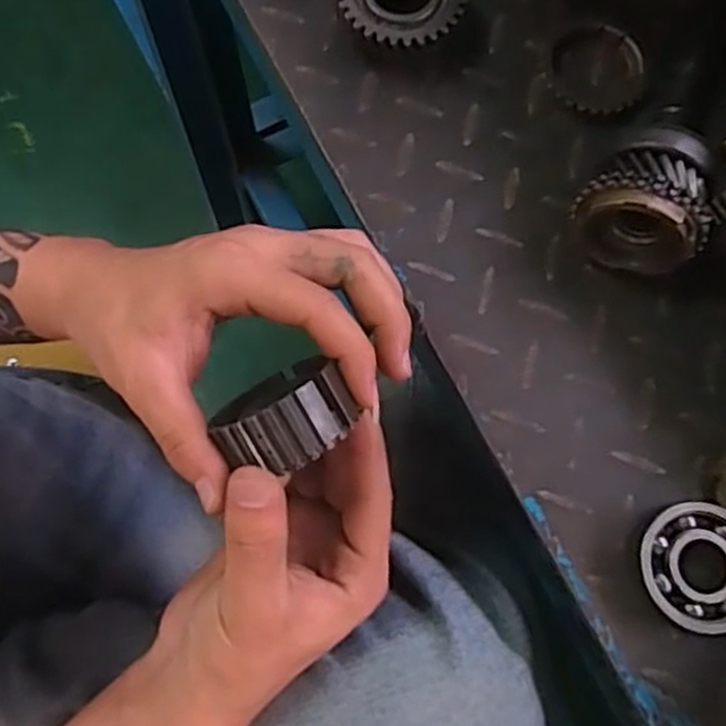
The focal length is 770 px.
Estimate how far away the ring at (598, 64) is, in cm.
40.2
